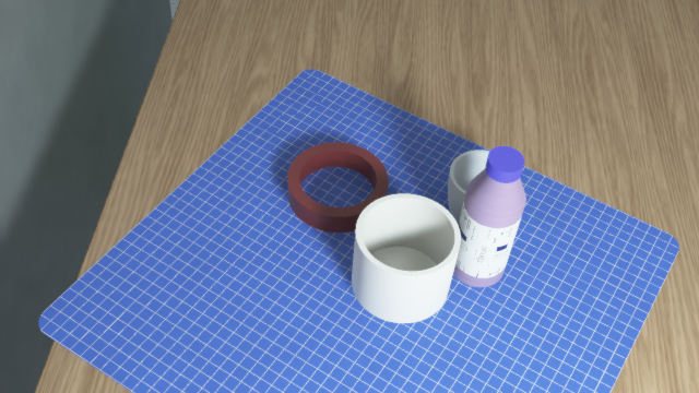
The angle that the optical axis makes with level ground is 49 deg.
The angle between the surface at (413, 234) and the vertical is 0 deg.
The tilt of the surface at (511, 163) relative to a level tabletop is 0 deg.
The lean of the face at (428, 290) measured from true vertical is 0 deg.
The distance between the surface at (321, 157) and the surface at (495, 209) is 221mm.
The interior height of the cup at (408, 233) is 70mm.
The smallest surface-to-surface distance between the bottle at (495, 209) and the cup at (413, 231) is 6mm.
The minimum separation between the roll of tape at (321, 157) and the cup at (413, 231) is 26mm.
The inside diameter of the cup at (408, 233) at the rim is 81mm.
